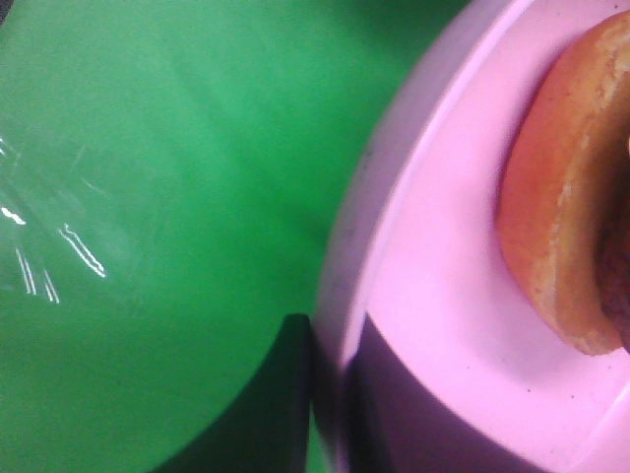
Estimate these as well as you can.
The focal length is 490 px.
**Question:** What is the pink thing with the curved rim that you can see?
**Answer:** It looks like a pink plate or shallow dish.

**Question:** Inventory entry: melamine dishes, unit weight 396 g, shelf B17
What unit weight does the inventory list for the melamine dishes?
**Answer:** 396 g

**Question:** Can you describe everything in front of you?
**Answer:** A pink dish with a curved rim fills much of the right side, holding an orange-brown item with a darker part beside it. The surface to the left is green, with shiny white glints on it. Dark, blurry shapes sit at the bottom edge, probably the tips of my gripper.

**Question:** Looking at this photo, what's the depth of the spot seen at (x=561, y=197)? Give it in centimetres.
**Answer:** approximately 13.3 centimetres

**Question:** Depth check: which is nearer the camera, the pink plate seen at (x=433, y=296) or the spot at (x=9, y=63)?
**Answer:** the pink plate seen at (x=433, y=296)

**Question:** Distance of the spot at (x=503, y=170) from the lens? Give it in centimetres.
**Answer:** approximately 14.8 centimetres

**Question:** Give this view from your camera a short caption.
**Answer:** Orange-brown item in a pink dish

